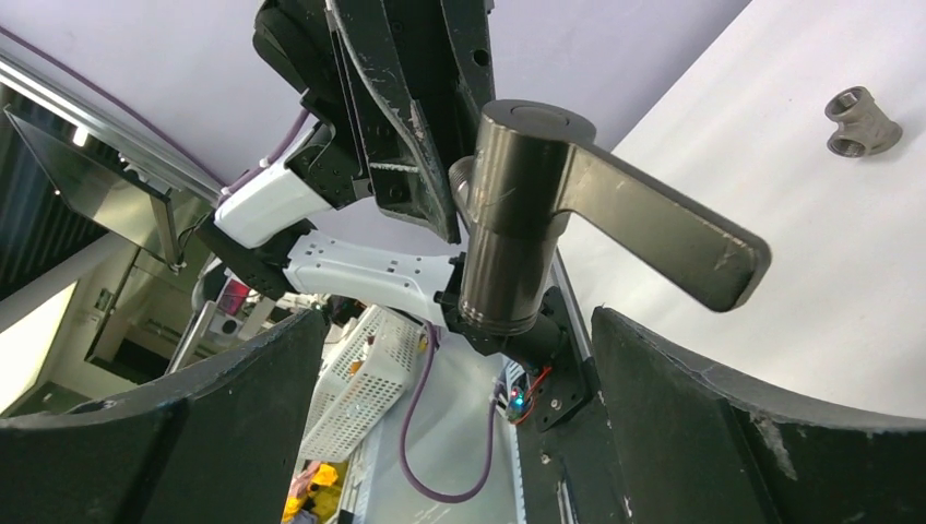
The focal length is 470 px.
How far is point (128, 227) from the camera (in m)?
0.776
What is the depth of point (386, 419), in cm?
87.7
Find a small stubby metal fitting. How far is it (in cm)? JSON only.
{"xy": [866, 135], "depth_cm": 32.3}
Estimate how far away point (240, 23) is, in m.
0.659
